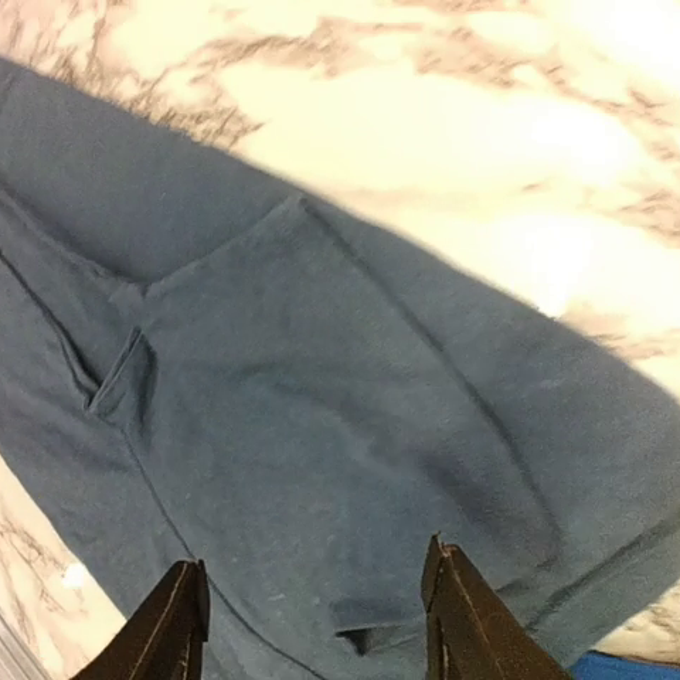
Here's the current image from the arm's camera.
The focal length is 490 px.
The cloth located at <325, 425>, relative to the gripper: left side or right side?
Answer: Right, that's it.
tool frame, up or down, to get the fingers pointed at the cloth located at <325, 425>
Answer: Shift down.
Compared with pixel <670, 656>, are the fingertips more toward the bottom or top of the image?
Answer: The fingertips are nearer the top of the image than pixel <670, 656>.
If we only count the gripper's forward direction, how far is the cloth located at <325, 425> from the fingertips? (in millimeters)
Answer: 99 millimeters ahead.
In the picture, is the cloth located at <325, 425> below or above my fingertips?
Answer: The cloth located at <325, 425> appears above the fingertips in the picture.
